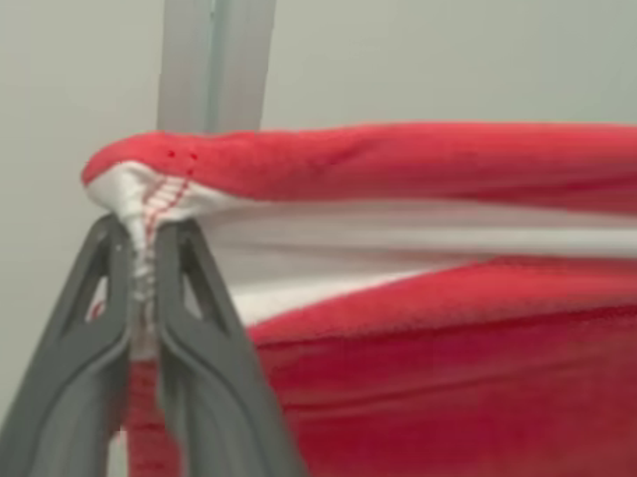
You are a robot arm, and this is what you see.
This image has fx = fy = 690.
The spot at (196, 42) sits 14.8 in from the camera.
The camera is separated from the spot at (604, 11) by 19.5 in.
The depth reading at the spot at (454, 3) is 17.4 in.
